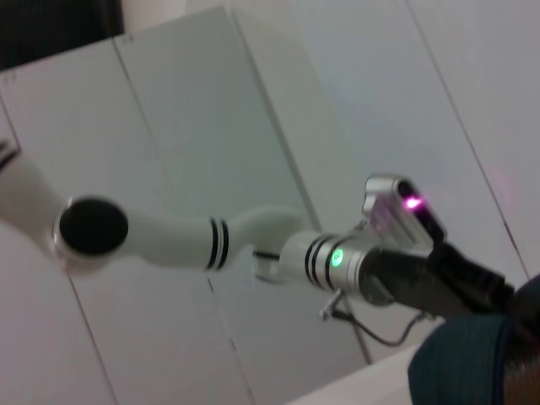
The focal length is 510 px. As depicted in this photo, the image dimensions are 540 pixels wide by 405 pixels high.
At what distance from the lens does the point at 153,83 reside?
4.586 feet

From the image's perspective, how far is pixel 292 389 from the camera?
1.428 m

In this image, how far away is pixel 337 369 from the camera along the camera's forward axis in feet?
4.753

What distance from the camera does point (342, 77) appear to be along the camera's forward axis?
3.289 feet

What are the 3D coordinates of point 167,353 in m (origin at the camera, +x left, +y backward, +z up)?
(0.288, -1.368, -0.396)

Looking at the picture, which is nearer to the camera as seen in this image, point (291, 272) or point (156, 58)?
point (291, 272)

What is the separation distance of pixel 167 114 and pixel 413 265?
113.7 cm

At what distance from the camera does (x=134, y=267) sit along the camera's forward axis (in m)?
1.361

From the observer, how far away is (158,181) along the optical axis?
1.383m

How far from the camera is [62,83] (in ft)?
4.436

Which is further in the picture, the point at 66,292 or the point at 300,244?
the point at 66,292

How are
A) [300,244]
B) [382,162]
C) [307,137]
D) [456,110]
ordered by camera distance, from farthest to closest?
[307,137], [382,162], [456,110], [300,244]

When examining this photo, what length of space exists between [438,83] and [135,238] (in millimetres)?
509

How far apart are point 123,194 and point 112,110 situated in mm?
228

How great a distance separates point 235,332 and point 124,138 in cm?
60.4

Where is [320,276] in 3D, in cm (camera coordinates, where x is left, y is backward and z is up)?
(-4.2, -48.4, -6.7)

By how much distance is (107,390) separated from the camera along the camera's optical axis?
1333 mm

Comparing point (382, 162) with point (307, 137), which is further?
point (307, 137)

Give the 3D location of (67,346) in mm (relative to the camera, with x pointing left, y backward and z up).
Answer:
(531, -1320, -361)

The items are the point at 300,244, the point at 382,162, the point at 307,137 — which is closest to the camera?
the point at 300,244

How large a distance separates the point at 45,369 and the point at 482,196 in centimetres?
112.9

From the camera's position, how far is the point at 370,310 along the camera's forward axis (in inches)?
52.83

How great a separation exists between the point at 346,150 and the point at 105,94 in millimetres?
685
